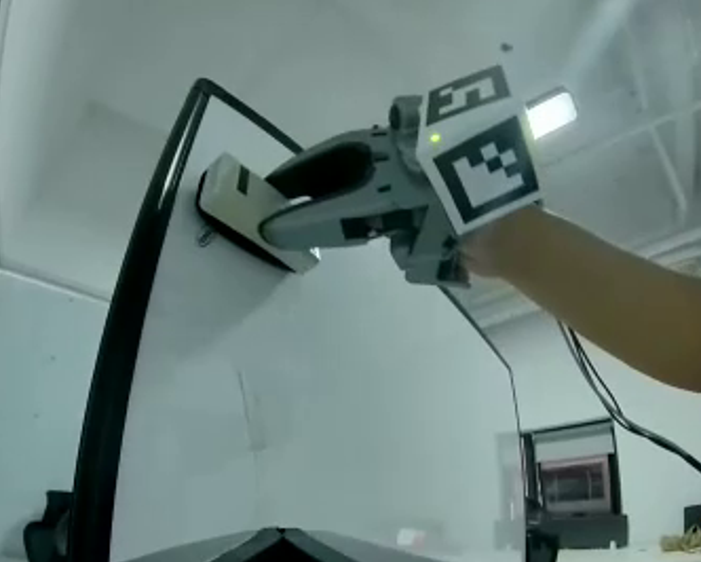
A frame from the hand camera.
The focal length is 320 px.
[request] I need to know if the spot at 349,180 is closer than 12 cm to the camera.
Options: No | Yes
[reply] No
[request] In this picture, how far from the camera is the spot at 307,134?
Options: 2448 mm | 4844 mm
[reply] 2448 mm
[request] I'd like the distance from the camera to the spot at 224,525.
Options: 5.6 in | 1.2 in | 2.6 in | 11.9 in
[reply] 5.6 in
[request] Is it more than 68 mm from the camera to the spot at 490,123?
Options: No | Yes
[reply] Yes
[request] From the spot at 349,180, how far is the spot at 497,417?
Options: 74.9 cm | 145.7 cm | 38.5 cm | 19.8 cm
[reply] 74.9 cm
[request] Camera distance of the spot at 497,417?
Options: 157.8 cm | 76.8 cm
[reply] 76.8 cm
